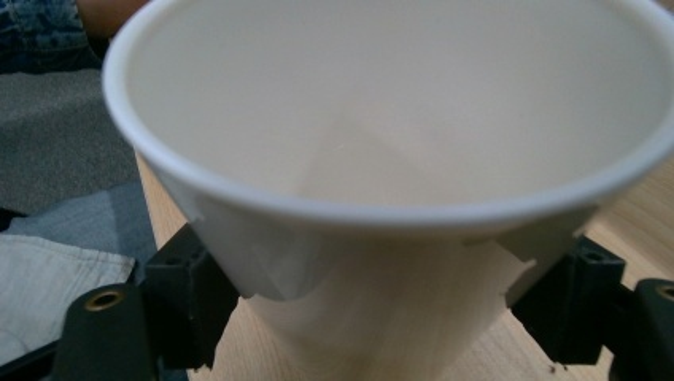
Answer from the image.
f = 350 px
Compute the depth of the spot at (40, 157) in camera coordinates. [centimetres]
104.8 cm.
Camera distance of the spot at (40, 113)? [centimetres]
118.3 cm.
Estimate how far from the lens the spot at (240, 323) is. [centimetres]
14.7 cm.
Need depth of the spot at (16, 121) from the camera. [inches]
45.6 in.
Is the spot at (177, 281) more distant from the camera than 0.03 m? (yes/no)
Yes.
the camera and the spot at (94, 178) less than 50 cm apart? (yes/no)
No.
